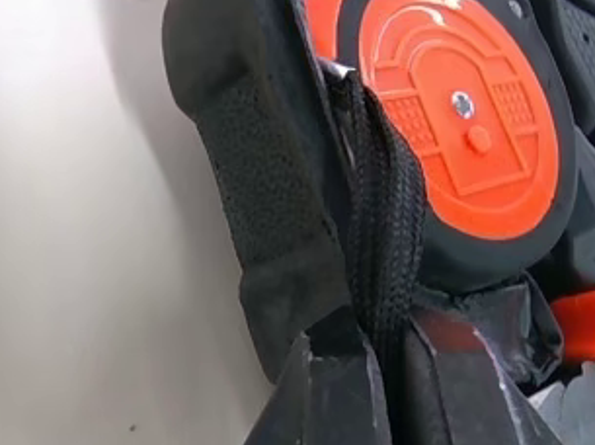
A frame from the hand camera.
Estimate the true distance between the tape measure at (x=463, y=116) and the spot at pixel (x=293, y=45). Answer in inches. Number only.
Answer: 1.4
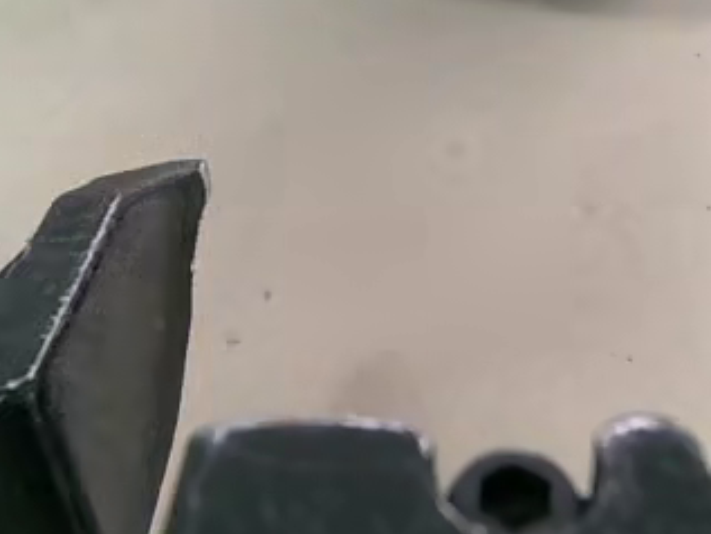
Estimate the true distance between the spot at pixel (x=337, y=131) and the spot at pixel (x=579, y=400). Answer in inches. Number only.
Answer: 2.6
